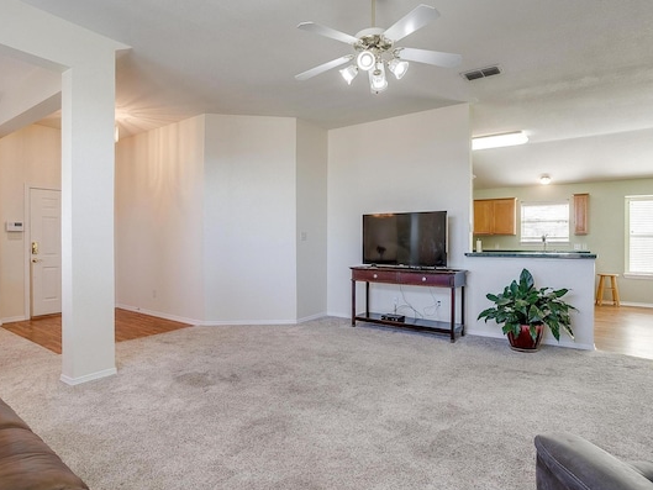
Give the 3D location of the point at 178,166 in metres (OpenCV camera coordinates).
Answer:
(-2.16, -1.15, 5.47)

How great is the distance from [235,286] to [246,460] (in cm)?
337

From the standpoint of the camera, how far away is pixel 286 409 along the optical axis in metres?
2.61

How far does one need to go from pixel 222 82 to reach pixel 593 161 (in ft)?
20.5

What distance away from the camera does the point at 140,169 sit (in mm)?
6095

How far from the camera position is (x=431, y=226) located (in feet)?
15.4

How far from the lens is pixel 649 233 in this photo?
7.04 m

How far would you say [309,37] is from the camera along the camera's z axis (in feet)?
10.4

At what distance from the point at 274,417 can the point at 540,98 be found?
14.9 ft

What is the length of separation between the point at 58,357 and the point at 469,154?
5059 millimetres

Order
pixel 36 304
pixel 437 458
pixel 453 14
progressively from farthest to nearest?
pixel 36 304
pixel 453 14
pixel 437 458

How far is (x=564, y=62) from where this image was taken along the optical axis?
11.8 ft

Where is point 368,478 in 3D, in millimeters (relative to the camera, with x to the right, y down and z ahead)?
(204, 1142, 1863)

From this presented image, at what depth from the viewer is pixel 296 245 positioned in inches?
209

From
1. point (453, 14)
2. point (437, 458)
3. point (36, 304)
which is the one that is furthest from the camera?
point (36, 304)

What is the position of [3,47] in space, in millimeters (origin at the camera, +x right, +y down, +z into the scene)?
(-2303, -1406, 2643)

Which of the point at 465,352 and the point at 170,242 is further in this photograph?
the point at 170,242

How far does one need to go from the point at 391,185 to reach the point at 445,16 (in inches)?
103

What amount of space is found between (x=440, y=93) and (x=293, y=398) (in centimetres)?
363

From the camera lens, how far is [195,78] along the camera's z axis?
397 centimetres

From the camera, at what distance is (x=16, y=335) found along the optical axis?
455cm

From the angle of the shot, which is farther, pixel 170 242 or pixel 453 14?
pixel 170 242

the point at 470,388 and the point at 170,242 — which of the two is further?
the point at 170,242
